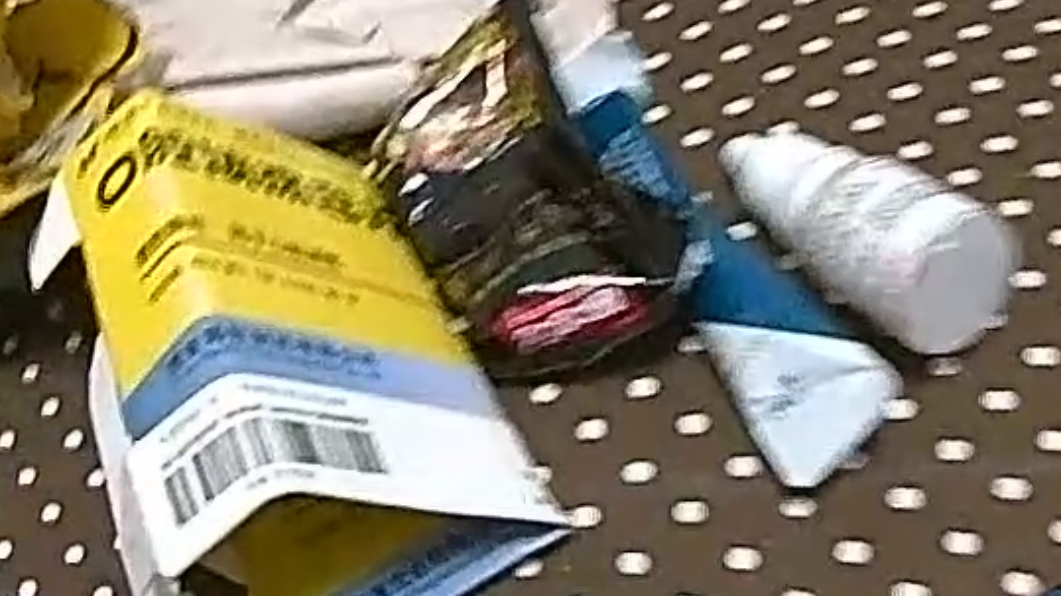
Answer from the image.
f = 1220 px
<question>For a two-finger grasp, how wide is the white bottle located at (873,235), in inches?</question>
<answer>1.0 in</answer>
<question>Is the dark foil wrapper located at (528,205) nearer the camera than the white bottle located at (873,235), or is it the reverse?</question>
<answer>The white bottle</answer>
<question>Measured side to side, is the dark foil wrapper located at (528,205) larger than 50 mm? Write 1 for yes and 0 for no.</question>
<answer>0</answer>
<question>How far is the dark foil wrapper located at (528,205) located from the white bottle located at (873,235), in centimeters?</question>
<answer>6.4 cm</answer>
